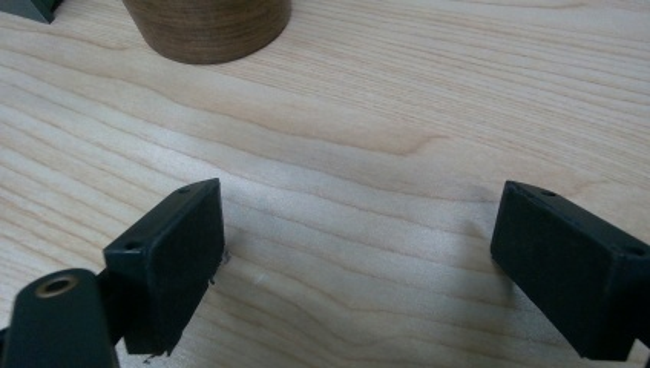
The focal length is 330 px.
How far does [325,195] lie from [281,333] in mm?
43

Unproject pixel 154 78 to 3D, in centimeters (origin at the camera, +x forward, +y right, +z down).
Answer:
(13.4, -6.9, -4.2)

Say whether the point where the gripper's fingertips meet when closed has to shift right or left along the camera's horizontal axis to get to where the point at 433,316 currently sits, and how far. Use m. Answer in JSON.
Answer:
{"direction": "right", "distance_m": 0.021}

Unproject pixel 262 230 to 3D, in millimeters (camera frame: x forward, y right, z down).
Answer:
(103, -19, 15)

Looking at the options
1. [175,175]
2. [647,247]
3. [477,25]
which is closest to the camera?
[647,247]

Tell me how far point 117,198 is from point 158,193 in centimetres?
1.4

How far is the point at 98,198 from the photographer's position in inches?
4.30

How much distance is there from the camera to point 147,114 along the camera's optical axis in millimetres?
125

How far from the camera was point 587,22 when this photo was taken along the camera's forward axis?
5.72 inches

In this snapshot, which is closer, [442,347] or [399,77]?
[442,347]

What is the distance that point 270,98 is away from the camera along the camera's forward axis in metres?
0.13

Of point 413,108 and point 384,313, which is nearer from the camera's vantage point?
point 384,313

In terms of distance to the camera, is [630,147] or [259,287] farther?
[630,147]

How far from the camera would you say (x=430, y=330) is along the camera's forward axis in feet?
0.29

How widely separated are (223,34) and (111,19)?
0.07 m

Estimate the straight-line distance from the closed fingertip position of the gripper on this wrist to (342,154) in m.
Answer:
0.02

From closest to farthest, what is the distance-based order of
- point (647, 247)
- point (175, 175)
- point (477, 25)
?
point (647, 247)
point (175, 175)
point (477, 25)

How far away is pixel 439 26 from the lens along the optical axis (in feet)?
0.48

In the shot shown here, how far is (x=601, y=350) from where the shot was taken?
0.199 feet

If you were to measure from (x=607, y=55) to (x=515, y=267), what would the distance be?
11.5 cm

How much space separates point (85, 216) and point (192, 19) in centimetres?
7.6

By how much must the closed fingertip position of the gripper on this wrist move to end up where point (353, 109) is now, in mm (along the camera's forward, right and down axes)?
(12, 2, -34)

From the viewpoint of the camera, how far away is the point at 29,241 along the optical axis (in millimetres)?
103

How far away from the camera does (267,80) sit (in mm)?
132

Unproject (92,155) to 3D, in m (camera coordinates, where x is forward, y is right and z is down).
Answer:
(0.117, -0.082, -0.010)

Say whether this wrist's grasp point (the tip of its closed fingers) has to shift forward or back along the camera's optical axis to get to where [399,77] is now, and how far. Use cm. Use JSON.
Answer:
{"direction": "forward", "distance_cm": 2.0}

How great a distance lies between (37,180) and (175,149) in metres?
0.05
